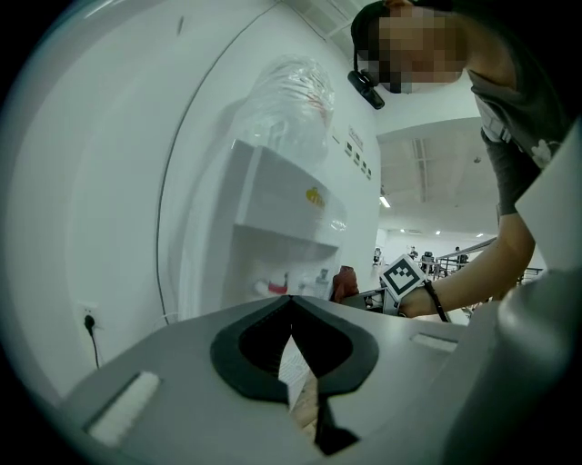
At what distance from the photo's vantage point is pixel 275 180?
0.160 m

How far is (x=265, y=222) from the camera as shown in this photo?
0.157 metres

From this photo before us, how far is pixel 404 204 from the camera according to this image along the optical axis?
4.300 metres

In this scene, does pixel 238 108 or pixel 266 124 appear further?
pixel 238 108

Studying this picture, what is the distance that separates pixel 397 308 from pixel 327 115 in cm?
47.6

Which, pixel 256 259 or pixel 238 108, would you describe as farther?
pixel 238 108

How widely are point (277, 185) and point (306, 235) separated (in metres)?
0.087

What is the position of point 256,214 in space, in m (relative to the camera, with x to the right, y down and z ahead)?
(-0.037, -0.017, 0.148)

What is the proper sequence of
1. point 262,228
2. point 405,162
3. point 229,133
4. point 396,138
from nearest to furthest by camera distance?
point 262,228, point 229,133, point 396,138, point 405,162

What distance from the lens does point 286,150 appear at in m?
0.246

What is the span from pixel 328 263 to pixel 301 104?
0.355m

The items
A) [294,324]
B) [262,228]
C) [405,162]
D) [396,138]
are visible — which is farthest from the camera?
[405,162]

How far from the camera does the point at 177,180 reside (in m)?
0.298

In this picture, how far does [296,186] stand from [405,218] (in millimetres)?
6550

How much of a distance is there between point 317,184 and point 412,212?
6.254 meters

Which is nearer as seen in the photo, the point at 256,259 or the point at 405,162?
the point at 256,259

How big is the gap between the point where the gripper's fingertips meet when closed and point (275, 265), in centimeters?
8.9

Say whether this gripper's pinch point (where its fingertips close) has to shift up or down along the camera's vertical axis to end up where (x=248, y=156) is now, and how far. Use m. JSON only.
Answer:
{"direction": "up", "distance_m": 0.133}

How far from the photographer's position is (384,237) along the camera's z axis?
544.8 cm

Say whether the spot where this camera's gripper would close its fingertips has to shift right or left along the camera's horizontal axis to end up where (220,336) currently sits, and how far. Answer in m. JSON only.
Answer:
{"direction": "left", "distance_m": 0.040}

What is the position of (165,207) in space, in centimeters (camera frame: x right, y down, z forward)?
(-33.1, -6.1, 28.7)

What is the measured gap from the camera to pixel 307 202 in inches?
7.91

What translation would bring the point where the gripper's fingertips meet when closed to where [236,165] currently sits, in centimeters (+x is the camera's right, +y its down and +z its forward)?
(-6.3, -12.0, 1.8)

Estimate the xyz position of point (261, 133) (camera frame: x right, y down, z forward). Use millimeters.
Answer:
(-56, -190, 232)

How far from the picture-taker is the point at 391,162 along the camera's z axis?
277.1 centimetres

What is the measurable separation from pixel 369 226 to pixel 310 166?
3.460 feet

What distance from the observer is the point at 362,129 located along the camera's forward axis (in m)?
1.003
